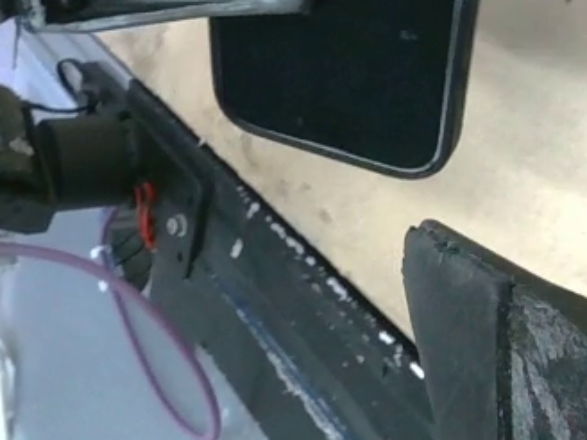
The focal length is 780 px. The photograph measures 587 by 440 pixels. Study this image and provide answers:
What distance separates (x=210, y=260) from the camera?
46.2 centimetres

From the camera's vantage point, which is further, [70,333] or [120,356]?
[70,333]

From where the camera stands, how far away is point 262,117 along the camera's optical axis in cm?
23.5

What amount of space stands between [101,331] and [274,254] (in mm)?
272

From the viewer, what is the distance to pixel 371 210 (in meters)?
0.34

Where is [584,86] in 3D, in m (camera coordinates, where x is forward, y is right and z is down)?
(0.253, 0.089, -0.042)

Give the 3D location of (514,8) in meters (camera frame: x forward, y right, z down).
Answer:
(0.270, 0.073, -0.072)

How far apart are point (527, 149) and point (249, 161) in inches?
7.03

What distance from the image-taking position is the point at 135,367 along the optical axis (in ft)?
1.88

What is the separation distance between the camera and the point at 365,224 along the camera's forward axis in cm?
34.8

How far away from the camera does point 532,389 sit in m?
0.10

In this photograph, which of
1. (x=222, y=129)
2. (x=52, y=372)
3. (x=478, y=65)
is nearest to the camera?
(x=478, y=65)

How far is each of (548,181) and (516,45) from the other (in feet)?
0.15

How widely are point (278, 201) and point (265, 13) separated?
19.6cm

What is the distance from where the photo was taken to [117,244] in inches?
21.68

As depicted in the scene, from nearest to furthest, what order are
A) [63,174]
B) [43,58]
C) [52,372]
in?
[63,174] → [43,58] → [52,372]

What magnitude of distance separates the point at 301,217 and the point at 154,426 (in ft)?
0.80

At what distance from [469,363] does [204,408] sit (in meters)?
0.38

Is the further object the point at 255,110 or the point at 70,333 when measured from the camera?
the point at 70,333

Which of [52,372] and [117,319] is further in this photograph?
[52,372]

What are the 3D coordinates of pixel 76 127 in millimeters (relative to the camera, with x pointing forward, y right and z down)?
(486, -141, -59)

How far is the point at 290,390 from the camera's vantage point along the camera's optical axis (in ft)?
1.32

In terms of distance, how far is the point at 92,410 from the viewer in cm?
66.4
